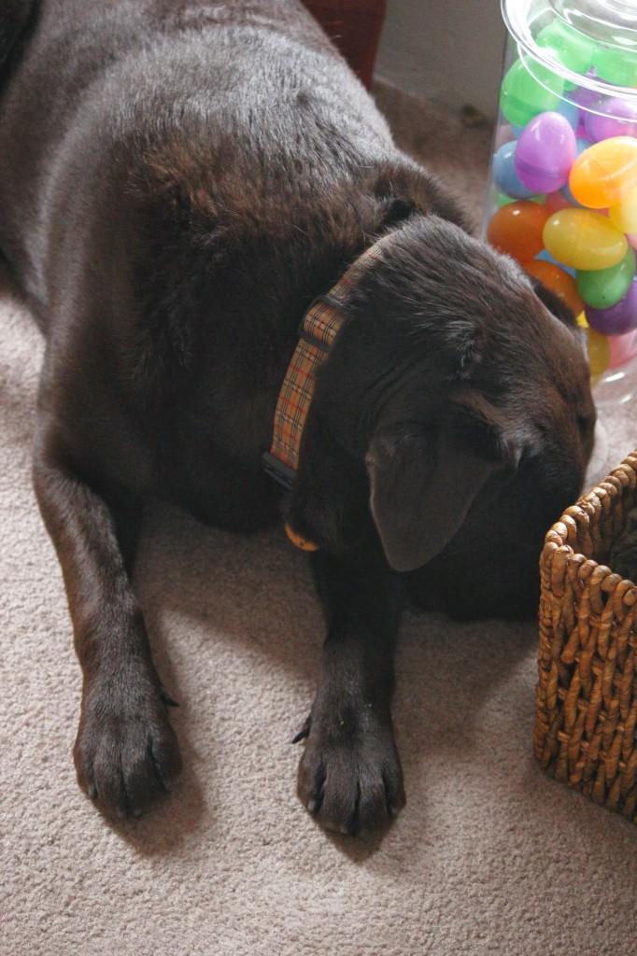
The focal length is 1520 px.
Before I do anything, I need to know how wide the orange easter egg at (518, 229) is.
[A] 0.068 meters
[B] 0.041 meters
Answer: B
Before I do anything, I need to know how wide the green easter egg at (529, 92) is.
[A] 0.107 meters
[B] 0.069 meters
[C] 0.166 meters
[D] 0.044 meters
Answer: D
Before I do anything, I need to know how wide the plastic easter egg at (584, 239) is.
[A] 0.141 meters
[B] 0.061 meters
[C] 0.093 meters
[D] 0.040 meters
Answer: D
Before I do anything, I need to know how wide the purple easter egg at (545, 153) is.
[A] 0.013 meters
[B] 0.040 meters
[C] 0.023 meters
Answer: B
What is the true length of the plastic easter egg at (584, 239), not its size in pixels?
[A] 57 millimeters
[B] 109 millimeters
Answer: A
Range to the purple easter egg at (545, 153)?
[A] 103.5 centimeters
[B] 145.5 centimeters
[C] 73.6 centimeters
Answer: A
